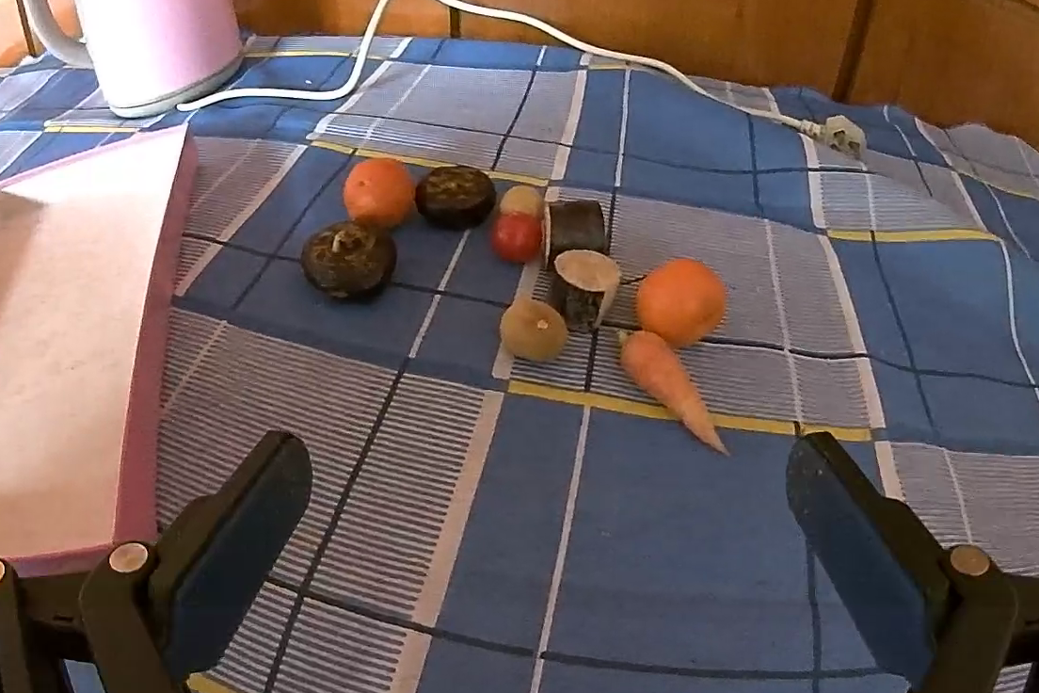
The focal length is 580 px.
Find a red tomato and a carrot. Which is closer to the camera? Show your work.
Red tomato: at (515, 232), depth ≈ 28.5 cm
Carrot: at (651, 363), depth ≈ 23.0 cm
Depths: 23.0 < 28.5
Closer: carrot
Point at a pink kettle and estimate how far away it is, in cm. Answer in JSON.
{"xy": [160, 45], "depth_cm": 37.4}
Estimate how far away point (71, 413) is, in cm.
18.6
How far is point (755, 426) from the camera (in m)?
0.225
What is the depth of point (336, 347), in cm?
24.0
